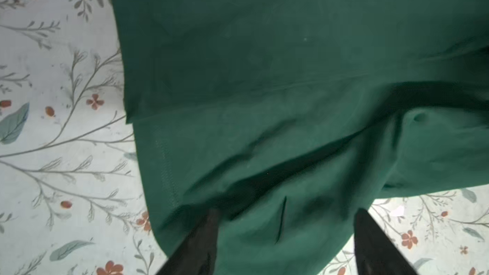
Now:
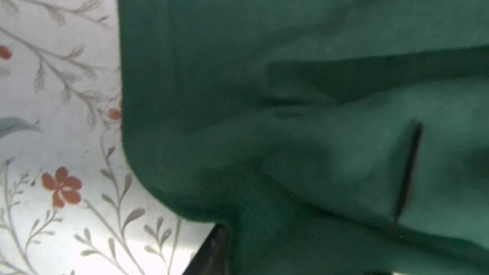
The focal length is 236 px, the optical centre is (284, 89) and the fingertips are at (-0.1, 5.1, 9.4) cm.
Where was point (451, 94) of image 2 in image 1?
[296, 182]
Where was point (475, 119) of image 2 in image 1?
[306, 189]
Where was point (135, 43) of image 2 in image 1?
[150, 183]
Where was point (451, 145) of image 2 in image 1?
[298, 202]
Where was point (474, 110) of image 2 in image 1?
[305, 186]
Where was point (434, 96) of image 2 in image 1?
[290, 185]
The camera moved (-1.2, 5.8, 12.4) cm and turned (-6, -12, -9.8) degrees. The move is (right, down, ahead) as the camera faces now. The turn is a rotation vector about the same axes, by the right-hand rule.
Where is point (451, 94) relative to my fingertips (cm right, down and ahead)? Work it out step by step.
Match in image 1: (296, 182)
Lens distortion: small
With the camera's turn undone = (296, 182) rotated by (6, 12, 9.8) degrees = (331, 161)
Parallax in x = 331 - 451 = -120 px
Pixels from centre = 331 - 284 = 47 px
Depth = (focal length * move right - pixels from centre * move ahead) / parallax = (236 * (-1.2) - 47 * 12.4) / (-120) = (-283.2 - 582.8) / (-120) = -866 / (-120) = 7.2 cm
Right of the camera = (x - centre x) * depth / focal length = (451 - 284) * 7.2 / 236 = 5.1 cm
Down from the camera = (y - centre y) * depth / focal length = (94 - 89) * 7.2 / 236 = 0.2 cm
From the fingertips = (right, down, depth) - fingertips = (5.1, 0.2, 7.2) - (-0.1, 5.1, 9.4) = (5.2, -4.9, -2.2) cm
Between the fingers? no
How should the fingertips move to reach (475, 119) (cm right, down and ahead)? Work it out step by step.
Match in image 1: (306, 189)
Lens distortion: small
With the camera's turn undone = (306, 189) rotated by (6, 12, 9.8) degrees = (340, 170)
Parallax in x = 340 - 475 = -135 px
Pixels from centre = 340 - 284 = 56 px
Depth = (focal length * move right - pixels from centre * move ahead) / parallax = (236 * (-1.2) - 56 * 12.4) / (-135) = (-283.2 - 694.4) / (-135) = -977.6 / (-135) = 7.2 cm
Right of the camera = (x - centre x) * depth / focal length = (475 - 284) * 7.2 / 236 = 5.8 cm
Down from the camera = (y - centre y) * depth / focal length = (119 - 89) * 7.2 / 236 = 0.9 cm
From the fingertips = (right, down, depth) - fingertips = (5.8, 0.9, 7.2) - (-0.1, 5.1, 9.4) = (5.9, -4.2, -2.2) cm
Between the fingers? no
